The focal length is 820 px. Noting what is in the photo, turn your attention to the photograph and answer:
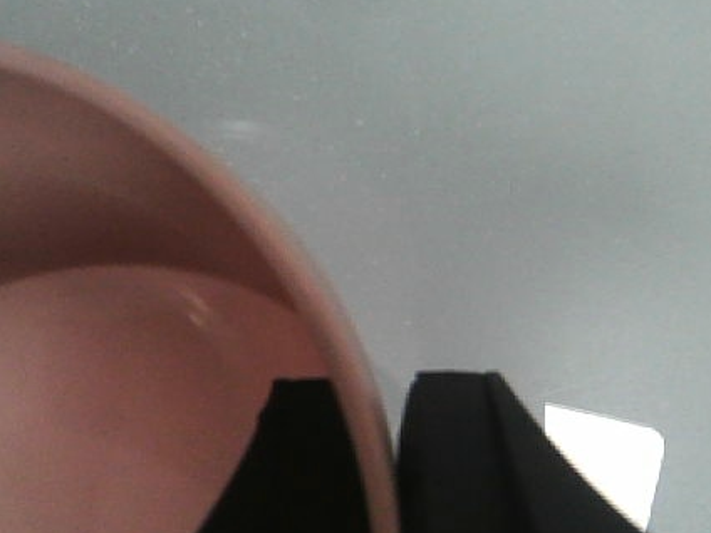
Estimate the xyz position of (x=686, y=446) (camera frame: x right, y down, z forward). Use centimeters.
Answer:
(7.3, 3.9, 18.4)

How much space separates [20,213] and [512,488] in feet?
0.312

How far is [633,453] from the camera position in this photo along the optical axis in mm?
185

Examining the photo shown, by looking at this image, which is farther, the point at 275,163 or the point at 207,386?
the point at 275,163

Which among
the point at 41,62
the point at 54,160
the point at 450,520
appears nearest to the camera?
the point at 450,520

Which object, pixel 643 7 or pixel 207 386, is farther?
pixel 643 7

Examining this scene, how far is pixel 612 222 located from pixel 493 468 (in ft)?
0.340

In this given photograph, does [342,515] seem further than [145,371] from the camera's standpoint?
No

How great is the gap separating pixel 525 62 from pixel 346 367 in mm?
79

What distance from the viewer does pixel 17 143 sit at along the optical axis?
0.125 metres

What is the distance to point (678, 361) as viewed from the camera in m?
0.183

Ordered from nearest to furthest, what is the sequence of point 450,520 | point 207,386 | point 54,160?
point 450,520 < point 54,160 < point 207,386

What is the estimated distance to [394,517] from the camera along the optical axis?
0.289 ft

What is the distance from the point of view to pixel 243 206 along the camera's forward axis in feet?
0.552

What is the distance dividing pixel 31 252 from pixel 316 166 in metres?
0.063

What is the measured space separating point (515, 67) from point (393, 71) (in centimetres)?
2.7

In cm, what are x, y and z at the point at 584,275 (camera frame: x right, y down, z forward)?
(5.1, 0.2, 18.2)

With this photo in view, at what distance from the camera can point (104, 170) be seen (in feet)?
0.437

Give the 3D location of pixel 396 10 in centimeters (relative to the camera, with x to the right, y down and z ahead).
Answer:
(0.9, -5.7, 18.1)

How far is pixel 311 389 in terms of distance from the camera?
0.110 m

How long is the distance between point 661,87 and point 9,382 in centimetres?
14.4

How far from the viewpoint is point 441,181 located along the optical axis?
0.183 metres

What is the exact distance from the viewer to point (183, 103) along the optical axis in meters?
0.185
